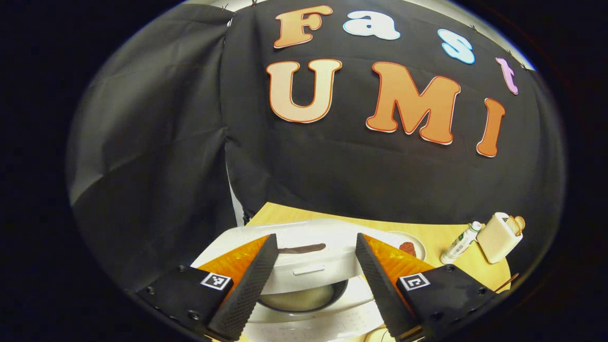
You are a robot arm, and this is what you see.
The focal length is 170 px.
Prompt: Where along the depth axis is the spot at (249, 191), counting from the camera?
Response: About 36.5 in from the camera.

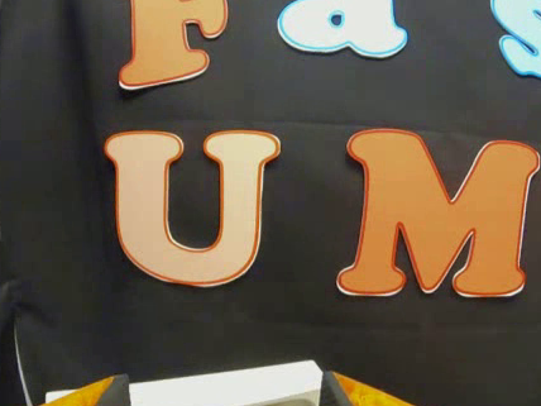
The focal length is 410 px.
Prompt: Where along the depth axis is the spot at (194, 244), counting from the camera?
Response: About 27.5 in from the camera.

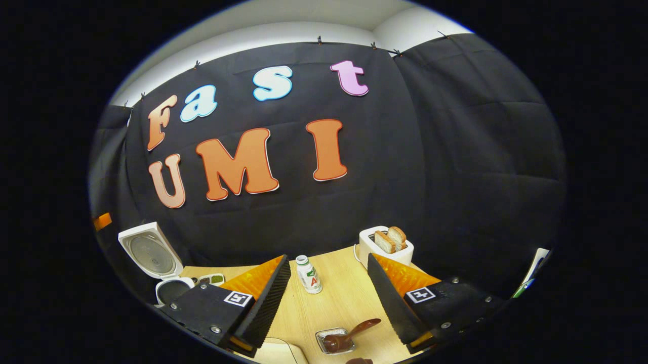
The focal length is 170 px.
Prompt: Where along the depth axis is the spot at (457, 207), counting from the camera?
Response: About 24.2 in from the camera.

